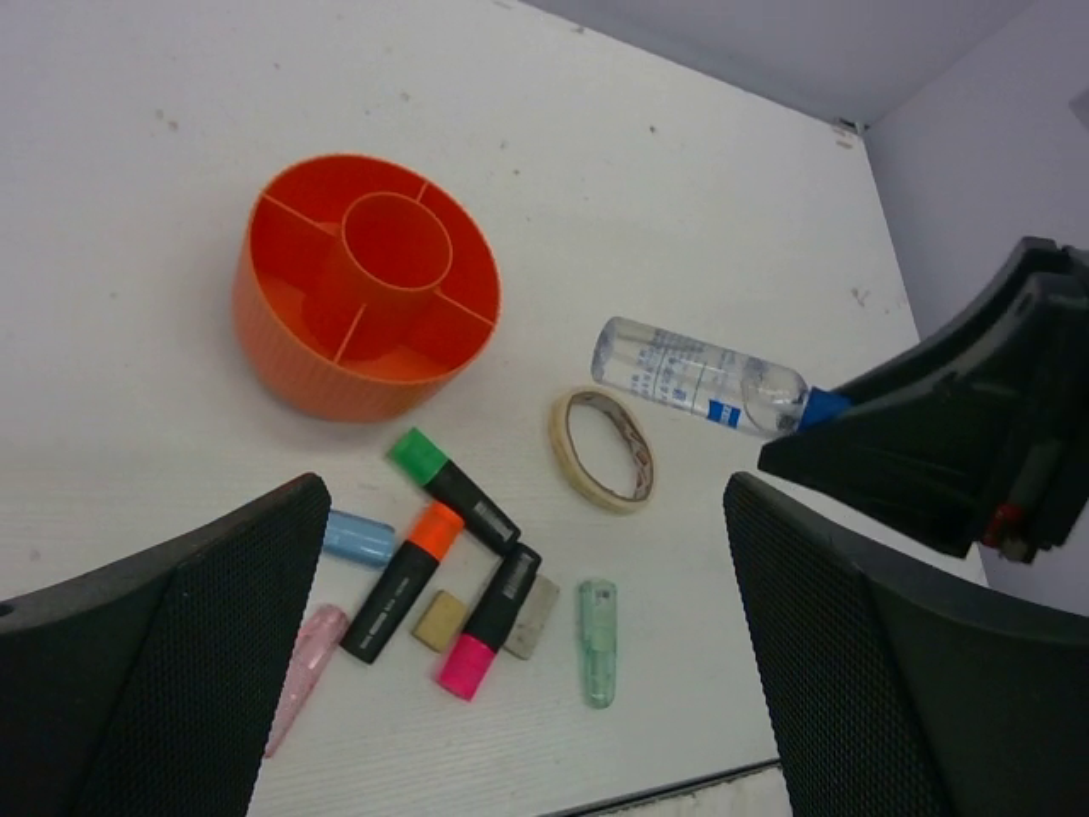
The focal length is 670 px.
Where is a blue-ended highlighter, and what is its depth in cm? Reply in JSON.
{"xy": [361, 540], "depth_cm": 40.2}
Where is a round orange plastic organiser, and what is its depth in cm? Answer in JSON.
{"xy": [368, 276], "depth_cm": 34.1}
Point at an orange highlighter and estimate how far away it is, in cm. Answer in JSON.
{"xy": [421, 552], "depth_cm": 41.6}
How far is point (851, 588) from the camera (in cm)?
8.9
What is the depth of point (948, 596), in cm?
8.0
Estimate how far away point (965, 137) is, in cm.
81.0
